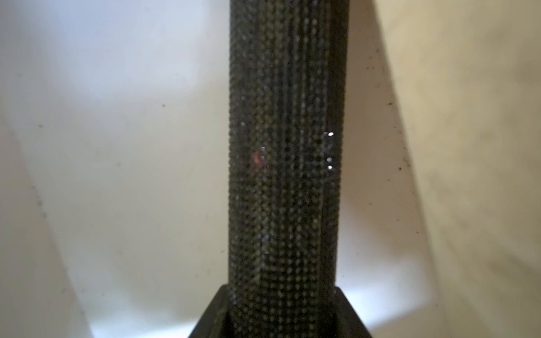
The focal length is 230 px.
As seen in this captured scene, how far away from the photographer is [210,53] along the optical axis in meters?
0.09

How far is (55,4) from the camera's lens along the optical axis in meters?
0.08

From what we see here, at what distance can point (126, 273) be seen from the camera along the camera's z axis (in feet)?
0.32

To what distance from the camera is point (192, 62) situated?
0.09 metres

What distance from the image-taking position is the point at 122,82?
8.8 cm

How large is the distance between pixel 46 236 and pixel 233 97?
0.302 feet

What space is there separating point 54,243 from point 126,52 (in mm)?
74

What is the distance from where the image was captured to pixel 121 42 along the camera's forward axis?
0.09 meters

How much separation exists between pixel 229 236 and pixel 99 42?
83 mm

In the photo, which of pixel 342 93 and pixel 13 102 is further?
pixel 13 102

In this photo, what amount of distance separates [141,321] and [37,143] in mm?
79

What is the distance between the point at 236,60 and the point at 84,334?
0.391ft

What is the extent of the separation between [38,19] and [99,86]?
0.03m

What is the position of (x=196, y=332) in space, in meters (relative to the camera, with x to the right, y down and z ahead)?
(-0.019, 0.040, 0.060)

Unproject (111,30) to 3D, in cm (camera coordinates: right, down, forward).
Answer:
(-5.9, -4.8, 8.5)

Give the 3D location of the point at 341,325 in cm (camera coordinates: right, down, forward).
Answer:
(1.9, 4.0, 6.0)

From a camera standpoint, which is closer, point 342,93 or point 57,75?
point 342,93

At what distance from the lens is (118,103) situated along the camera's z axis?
0.09 meters

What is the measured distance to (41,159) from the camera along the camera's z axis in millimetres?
87

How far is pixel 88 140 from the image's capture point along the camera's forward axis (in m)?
0.09
